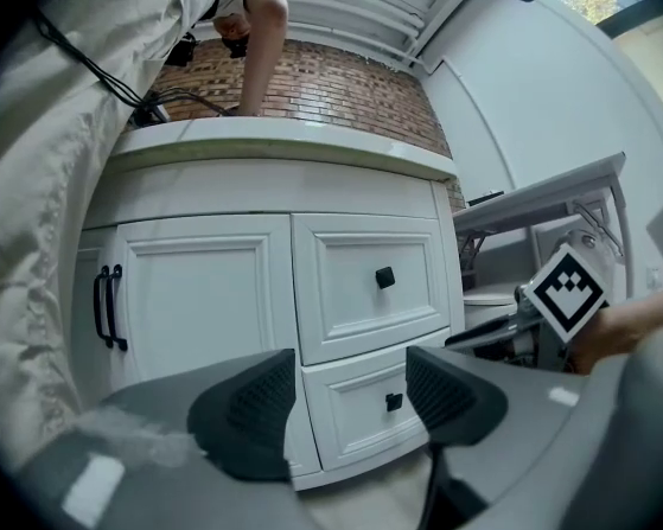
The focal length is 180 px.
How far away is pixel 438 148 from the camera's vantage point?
0.977 meters

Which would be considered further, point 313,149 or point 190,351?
point 313,149

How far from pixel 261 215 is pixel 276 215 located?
22mm

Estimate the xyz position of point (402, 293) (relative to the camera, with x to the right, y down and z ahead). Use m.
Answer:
(0.123, 0.051, 0.296)

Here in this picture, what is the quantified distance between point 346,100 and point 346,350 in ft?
4.193

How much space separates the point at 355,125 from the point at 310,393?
1.160 m

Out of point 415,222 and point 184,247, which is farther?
point 415,222

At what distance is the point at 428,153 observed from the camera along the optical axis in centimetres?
29.8

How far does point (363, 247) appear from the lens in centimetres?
28.3

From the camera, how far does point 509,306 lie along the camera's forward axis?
39.5cm

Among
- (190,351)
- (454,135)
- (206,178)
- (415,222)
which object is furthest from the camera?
(454,135)

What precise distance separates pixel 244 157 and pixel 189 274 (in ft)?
0.636

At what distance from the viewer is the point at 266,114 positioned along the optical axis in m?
0.723

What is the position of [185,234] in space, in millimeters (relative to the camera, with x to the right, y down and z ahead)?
(-207, -41, 215)

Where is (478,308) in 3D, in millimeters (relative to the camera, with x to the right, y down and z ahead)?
(493, 156, 487)

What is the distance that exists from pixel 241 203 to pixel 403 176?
0.301 metres

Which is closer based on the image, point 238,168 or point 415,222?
point 238,168

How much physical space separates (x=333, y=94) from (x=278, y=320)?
1261 mm

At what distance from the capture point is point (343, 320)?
0.264 meters

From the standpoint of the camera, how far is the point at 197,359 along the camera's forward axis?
204 millimetres

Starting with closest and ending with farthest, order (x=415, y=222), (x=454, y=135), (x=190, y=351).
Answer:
1. (x=190, y=351)
2. (x=415, y=222)
3. (x=454, y=135)

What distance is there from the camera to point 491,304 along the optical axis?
44.8cm

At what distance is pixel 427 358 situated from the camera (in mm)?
71
